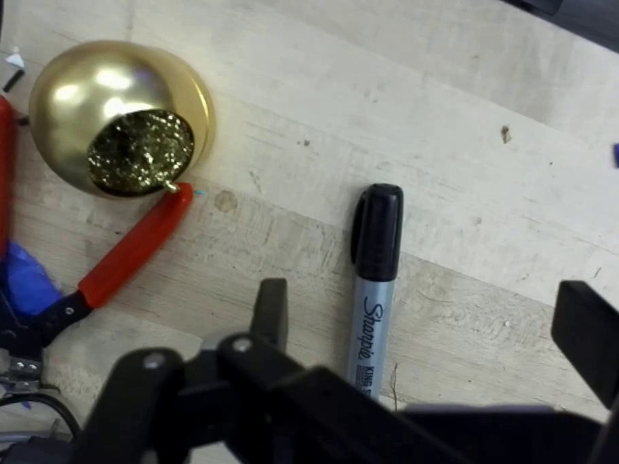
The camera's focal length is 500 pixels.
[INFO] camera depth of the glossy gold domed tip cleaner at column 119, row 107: 18.6 centimetres
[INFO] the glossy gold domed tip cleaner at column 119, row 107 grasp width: 7.6 centimetres
